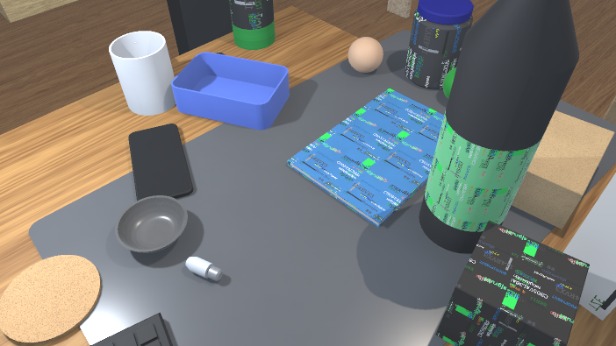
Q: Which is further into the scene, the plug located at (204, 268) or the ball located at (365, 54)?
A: ball
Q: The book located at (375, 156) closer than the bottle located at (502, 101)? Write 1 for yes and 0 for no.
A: 0
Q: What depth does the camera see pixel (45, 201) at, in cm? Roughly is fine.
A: 58
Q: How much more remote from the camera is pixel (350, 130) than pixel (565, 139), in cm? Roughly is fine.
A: 9
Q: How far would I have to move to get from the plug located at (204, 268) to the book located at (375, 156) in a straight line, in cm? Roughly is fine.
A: 26
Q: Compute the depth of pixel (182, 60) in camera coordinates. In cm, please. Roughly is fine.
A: 80
